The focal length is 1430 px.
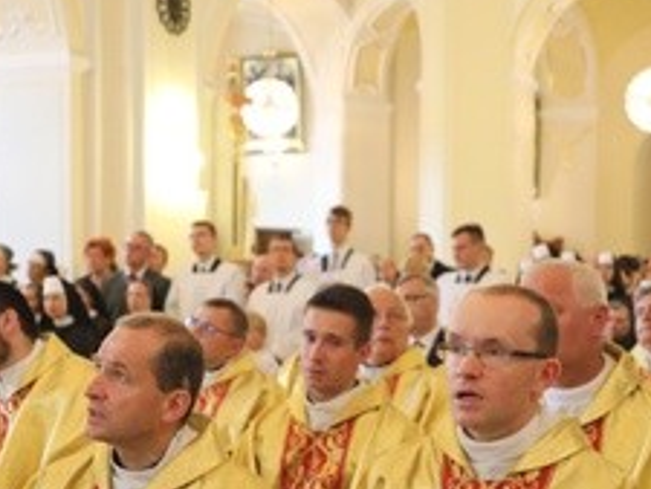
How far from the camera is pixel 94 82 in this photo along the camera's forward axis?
1439cm

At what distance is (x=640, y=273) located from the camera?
531 inches

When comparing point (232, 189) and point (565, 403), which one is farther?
point (232, 189)

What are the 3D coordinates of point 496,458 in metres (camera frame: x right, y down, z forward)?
(0.39, 0.49, 3.20)

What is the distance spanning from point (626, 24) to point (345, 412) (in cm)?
1755

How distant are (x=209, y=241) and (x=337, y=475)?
24.0ft

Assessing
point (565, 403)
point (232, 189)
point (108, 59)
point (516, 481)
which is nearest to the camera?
point (516, 481)

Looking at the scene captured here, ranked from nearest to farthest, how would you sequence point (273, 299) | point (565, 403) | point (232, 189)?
point (565, 403) → point (273, 299) → point (232, 189)

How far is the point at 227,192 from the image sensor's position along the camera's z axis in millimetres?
18129

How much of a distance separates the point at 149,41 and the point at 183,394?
11.5 meters

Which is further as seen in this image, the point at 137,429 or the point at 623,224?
the point at 623,224

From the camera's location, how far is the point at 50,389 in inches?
230

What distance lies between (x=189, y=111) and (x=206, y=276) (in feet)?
10.2

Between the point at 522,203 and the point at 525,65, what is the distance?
1548 millimetres

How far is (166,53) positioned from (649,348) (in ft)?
31.3

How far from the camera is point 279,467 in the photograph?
5330mm

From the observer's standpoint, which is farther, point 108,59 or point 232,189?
point 232,189

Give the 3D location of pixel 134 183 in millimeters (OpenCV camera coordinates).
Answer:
(-1918, -603, 14739)

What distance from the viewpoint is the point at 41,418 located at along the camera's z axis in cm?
576

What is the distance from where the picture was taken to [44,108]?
14.3 metres

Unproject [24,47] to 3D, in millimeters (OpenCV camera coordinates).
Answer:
(-2908, -1896, 14358)

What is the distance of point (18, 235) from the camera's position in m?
14.6

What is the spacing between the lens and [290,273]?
11825 mm
